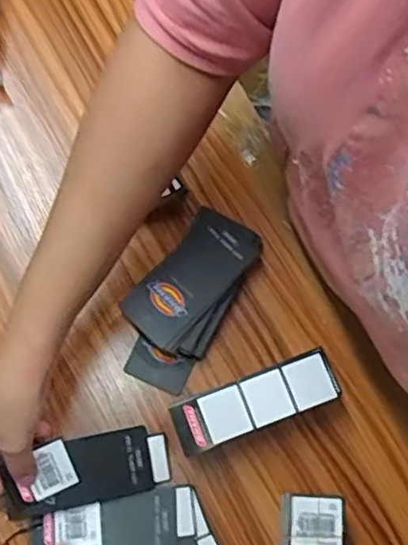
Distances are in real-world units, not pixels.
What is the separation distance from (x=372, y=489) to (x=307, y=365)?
0.11 m

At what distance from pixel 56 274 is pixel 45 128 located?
0.679 ft

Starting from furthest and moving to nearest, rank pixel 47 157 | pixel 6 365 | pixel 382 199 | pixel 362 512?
1. pixel 47 157
2. pixel 362 512
3. pixel 6 365
4. pixel 382 199

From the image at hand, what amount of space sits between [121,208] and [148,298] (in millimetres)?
112

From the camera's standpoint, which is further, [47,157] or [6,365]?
[47,157]

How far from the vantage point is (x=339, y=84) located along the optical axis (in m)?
0.28

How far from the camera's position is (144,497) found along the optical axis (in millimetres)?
471

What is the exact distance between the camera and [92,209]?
0.38 metres

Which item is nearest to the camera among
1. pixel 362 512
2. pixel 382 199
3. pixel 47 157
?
pixel 382 199

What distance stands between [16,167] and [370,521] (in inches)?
15.83

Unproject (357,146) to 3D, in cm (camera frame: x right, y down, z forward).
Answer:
(6.9, -5.7, 29.2)

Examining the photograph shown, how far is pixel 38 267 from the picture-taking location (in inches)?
15.19

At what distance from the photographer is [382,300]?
32.1 centimetres

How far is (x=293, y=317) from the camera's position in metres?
0.52

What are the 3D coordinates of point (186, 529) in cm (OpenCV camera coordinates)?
(-1.4, 19.1, 46.7)

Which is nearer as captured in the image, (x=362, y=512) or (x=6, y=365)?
(x=6, y=365)

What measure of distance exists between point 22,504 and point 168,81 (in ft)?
1.01

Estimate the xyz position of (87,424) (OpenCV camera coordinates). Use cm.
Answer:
(-9.2, 11.9, 48.9)

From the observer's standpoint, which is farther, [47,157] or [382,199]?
[47,157]

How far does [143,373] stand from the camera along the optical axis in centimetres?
49.6

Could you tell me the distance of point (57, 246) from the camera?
1.249 ft

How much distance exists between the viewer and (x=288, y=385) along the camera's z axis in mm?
463

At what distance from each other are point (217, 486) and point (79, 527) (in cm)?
10.7
